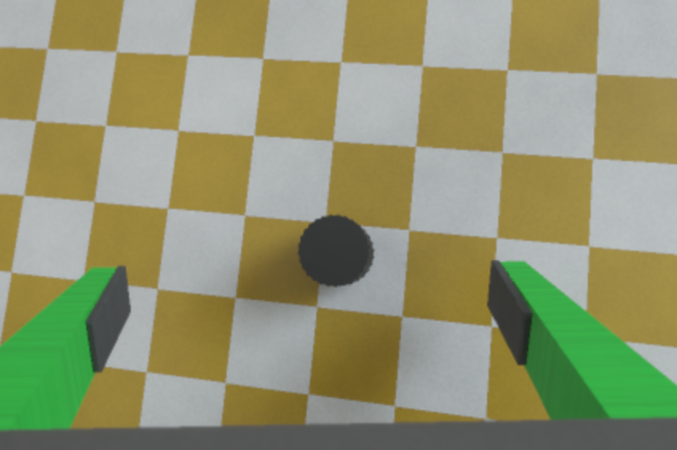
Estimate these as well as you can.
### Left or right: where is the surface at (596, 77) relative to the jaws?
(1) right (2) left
1

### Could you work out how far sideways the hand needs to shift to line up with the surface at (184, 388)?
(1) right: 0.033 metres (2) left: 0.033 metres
2

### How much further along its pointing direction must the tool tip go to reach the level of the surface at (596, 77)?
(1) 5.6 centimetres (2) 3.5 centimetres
2

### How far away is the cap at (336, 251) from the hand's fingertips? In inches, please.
0.5 inches

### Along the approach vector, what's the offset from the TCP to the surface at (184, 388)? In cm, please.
1.4 centimetres

